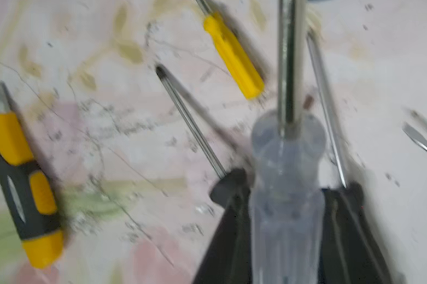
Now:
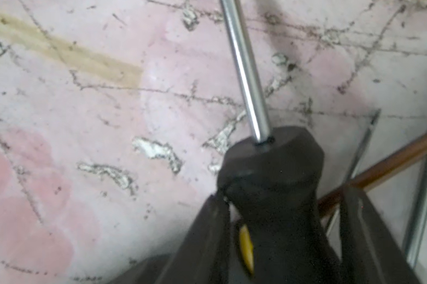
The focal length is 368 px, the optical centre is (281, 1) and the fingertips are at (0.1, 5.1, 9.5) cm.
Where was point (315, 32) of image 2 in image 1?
[236, 128]
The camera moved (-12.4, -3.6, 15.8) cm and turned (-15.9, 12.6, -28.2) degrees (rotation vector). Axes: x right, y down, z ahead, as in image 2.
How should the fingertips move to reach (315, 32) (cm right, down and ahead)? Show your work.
In image 1: (236, 128)
Lens distortion: small
With the camera's turn undone = (236, 128) rotated by (15.9, -12.6, 28.2) degrees = (125, -27)
Disparity in x = 125 - 315 = -190 px
Pixels from centre = 125 - 281 = -156 px
Depth = (focal length * move right - pixels from centre * move ahead) / disparity = (368 * (-12.4) - (-156) * 15.8) / (-190) = (-4563.2 - (-2464.8)) / (-190) = -2098.4 / (-190) = 11.0 cm
Right of the camera = (x - centre x) * depth / focal length = (315 - 281) * 11.0 / 368 = 1.0 cm
Down from the camera = (y - centre y) * depth / focal length = (32 - 1) * 11.0 / 368 = 0.9 cm
Offset = (right, down, depth) - fingertips = (1.0, 0.9, 11.0) - (0.1, 5.1, 9.5) = (0.9, -4.2, 1.5) cm
Between the fingers? no
